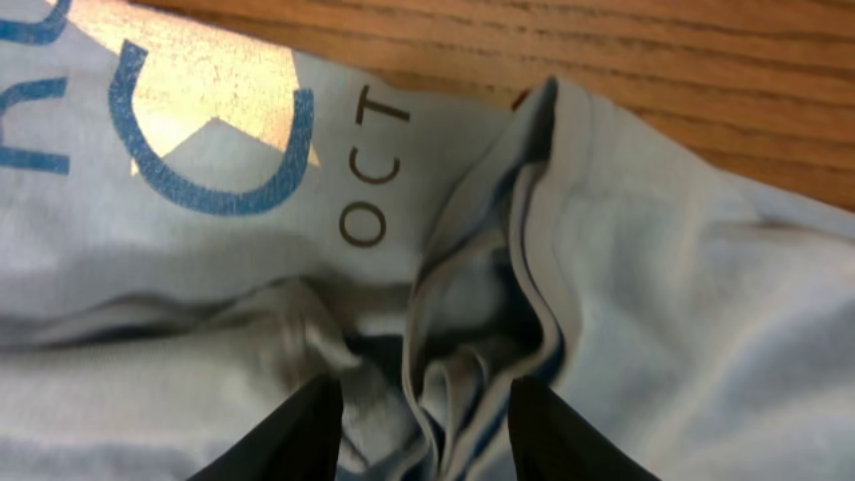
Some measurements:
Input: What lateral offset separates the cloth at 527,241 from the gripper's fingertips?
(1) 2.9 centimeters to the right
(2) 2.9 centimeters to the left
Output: (1) 2.9 centimeters to the right
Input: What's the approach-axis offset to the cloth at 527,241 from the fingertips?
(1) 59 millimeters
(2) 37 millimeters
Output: (2) 37 millimeters
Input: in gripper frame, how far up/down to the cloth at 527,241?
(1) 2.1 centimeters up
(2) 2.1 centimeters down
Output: (1) 2.1 centimeters up
